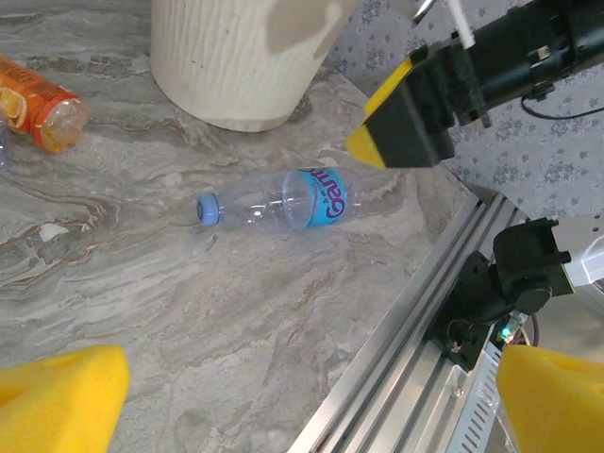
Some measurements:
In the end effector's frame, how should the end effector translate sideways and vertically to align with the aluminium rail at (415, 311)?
right by 134 mm, then down by 229 mm

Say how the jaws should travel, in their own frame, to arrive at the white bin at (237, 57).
left by 83 mm, then up by 66 mm, then forward by 385 mm

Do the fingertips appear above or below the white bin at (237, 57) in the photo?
below

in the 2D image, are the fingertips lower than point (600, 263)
yes

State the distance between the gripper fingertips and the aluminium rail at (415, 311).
408 mm

